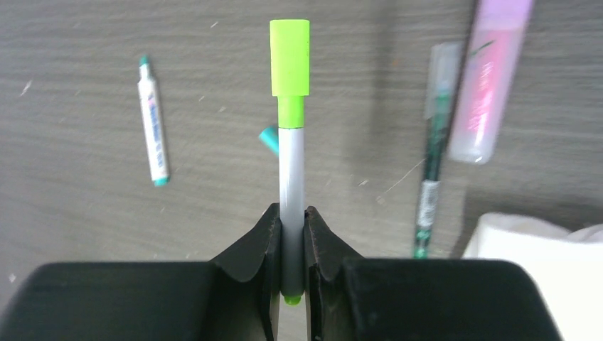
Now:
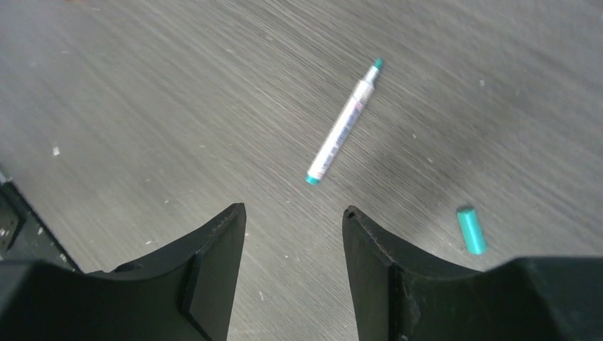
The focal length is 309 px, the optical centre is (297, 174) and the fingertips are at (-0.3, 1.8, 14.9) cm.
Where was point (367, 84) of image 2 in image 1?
[144, 82]
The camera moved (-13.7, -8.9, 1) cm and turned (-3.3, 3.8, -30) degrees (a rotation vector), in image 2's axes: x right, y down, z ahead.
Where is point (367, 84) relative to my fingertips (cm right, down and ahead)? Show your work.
Same point in image 1: (144, 82)
Lens distortion: small
With the camera's turn undone = (144, 82) rotated by (3.3, -3.8, 30) degrees = (190, -14)
Disparity in x = 190 - 367 = -177 px
Pixels from centre = 190 - 297 = -107 px
Depth = (focal length · move right - pixels from centre · move ahead) / disparity = (309 · (-13.7) - (-107) · 1) / (-177) = (-4233.3 - (-107)) / (-177) = -4126.3 / (-177) = 23.3 cm
Right of the camera = (x - centre x) · depth / focal length = (367 - 297) · 23.3 / 309 = 5.3 cm
Down from the camera = (y - centre y) · depth / focal length = (84 - 174) · 23.3 / 309 = -6.8 cm
Offset = (right, down, depth) - fingertips = (5.3, -6.8, 23.3) - (-0.3, 1.8, 14.9) = (5.6, -8.6, 8.4) cm
Would the fingertips close on that exact spot? no
